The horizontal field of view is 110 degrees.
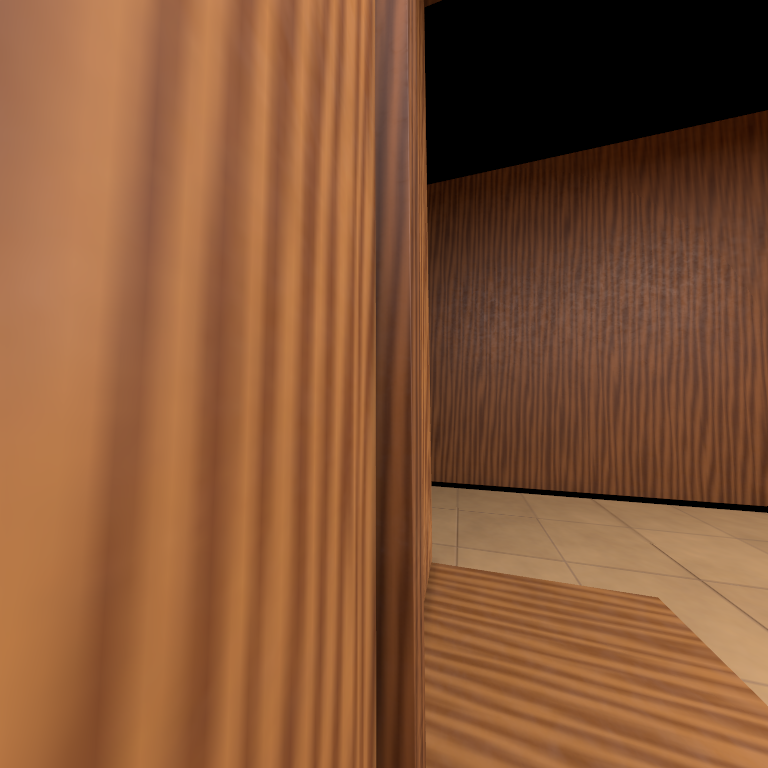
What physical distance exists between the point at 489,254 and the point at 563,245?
24.35 inches

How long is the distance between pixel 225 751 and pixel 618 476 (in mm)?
2898

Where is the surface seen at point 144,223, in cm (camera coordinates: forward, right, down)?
(13.0, -11.6, -7.8)

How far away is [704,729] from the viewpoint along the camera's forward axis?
2.013 ft

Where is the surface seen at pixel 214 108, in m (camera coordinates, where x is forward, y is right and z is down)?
(0.170, -0.107, -0.174)

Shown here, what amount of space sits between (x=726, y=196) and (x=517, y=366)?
2005 millimetres

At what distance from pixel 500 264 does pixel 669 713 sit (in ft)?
8.96

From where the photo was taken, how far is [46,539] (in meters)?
0.10

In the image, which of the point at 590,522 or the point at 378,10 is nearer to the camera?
the point at 378,10

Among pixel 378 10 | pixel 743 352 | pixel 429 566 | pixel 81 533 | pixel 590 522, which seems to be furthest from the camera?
pixel 743 352

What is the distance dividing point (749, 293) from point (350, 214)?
330.0 centimetres

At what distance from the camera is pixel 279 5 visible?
237 millimetres

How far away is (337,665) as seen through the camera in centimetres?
31.6

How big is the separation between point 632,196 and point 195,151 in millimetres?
3406

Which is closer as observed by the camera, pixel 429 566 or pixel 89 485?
pixel 89 485

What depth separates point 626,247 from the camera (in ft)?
7.48

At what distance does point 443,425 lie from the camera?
259.4 cm

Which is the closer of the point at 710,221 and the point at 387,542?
the point at 387,542

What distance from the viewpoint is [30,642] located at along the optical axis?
9.3 cm

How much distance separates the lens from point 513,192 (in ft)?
8.38

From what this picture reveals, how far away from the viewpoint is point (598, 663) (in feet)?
2.52

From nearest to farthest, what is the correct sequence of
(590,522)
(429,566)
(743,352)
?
(429,566), (590,522), (743,352)

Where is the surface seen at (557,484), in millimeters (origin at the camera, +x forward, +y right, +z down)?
(2307, 1482, 859)
